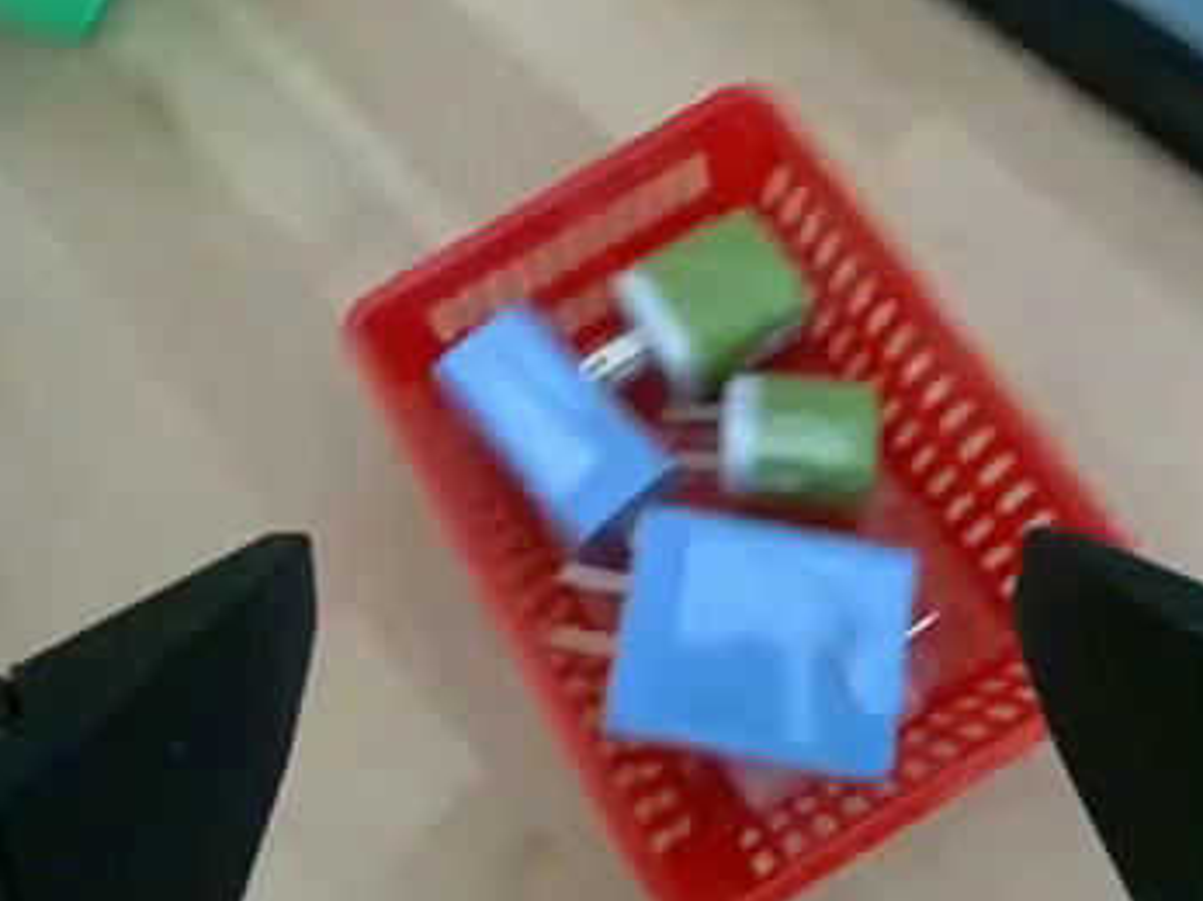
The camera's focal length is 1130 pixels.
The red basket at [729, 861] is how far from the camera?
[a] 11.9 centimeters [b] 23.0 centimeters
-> b
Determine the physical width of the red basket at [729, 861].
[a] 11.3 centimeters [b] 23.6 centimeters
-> a
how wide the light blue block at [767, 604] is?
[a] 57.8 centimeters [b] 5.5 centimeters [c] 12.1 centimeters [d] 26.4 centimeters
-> b
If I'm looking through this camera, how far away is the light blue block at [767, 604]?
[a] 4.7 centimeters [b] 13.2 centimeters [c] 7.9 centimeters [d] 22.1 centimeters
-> d
